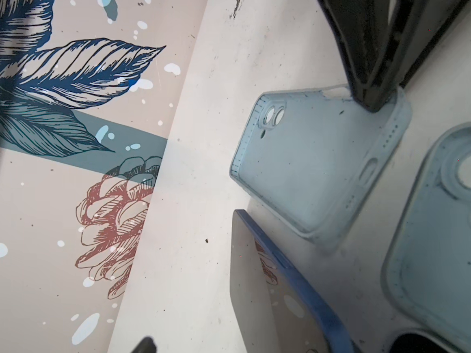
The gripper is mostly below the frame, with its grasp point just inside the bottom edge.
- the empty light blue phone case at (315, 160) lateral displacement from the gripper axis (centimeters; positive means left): -4.7
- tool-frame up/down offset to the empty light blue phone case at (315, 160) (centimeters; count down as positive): -2.7
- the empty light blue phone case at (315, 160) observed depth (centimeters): 17.2
